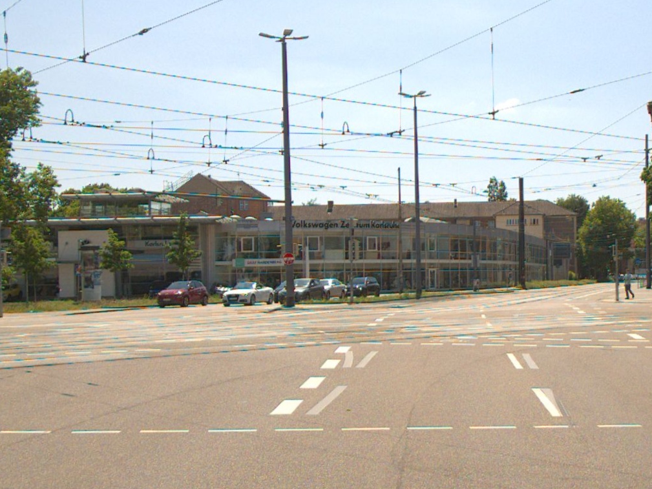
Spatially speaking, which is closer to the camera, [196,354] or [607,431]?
[607,431]

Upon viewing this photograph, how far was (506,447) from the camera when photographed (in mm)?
9692

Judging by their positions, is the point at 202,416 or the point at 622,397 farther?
the point at 622,397

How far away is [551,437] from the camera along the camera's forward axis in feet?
33.7

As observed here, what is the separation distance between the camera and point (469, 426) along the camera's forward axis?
11152mm

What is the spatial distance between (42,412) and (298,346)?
34.4 feet

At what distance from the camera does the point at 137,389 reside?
599 inches

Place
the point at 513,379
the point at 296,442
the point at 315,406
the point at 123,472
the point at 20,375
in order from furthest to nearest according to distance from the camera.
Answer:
1. the point at 20,375
2. the point at 513,379
3. the point at 315,406
4. the point at 296,442
5. the point at 123,472

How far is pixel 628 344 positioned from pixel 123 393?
497 inches

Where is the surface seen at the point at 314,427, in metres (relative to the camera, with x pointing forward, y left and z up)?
(11.22, 0.12, -1.88)

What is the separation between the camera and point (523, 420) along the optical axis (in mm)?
11623

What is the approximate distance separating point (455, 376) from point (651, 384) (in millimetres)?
3051

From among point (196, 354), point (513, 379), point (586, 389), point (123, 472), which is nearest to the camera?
point (123, 472)

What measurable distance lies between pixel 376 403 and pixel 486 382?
3.03m

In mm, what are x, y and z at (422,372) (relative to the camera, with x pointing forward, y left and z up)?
(17284, -1600, -2035)

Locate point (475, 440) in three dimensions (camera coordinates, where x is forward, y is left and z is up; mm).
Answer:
(10130, -1466, -1840)

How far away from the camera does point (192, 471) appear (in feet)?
28.2

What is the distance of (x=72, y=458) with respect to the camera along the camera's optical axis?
9383 millimetres

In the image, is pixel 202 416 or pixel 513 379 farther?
pixel 513 379

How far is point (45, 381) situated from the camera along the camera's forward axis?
16214 mm

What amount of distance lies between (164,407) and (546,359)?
8763 mm

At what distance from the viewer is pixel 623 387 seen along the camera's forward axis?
1477 centimetres

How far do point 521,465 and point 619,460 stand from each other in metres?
1.00
